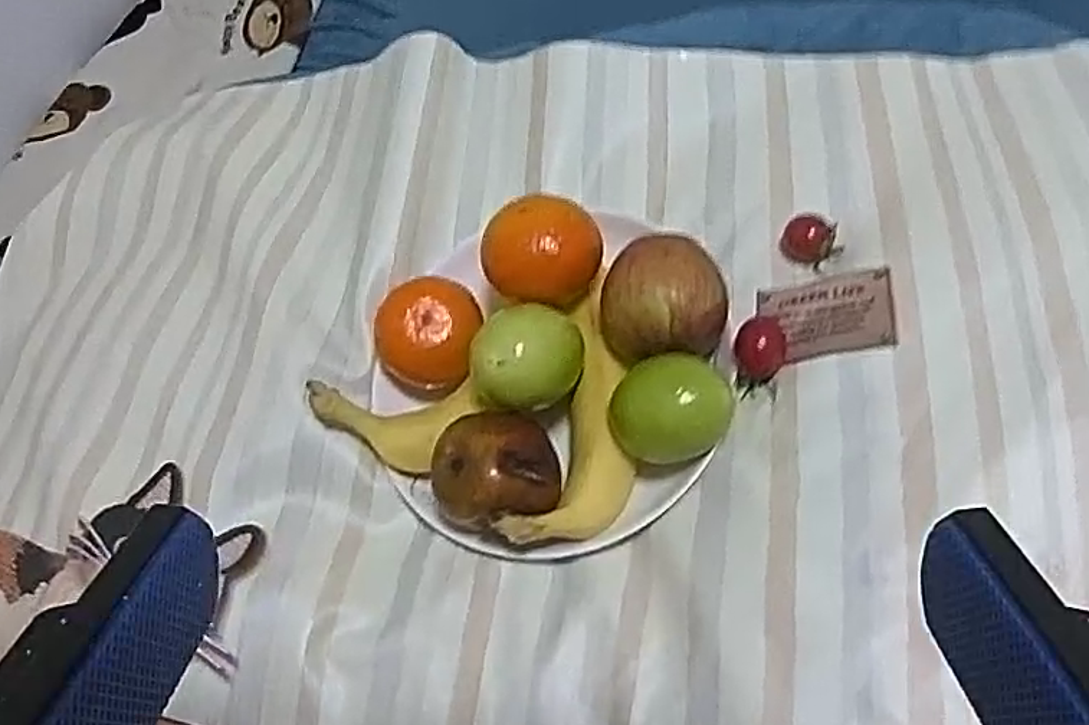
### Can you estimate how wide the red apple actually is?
6.5 centimetres.

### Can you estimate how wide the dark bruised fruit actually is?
6.3 centimetres.

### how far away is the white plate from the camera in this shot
42.8 centimetres.

